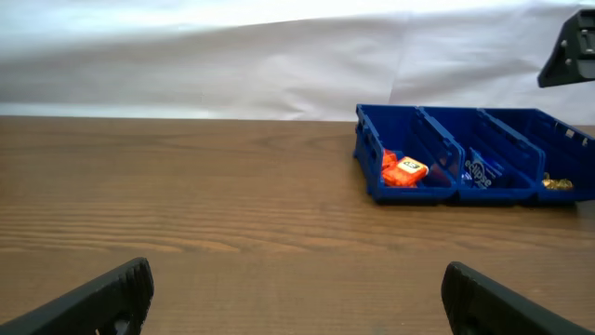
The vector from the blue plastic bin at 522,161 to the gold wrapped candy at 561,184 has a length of 3.8 inches.
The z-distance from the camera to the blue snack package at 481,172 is 16.4 inches.
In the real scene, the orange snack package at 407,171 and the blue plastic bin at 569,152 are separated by 9.3 inches, point to point.
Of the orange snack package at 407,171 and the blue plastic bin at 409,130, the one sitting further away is the blue plastic bin.
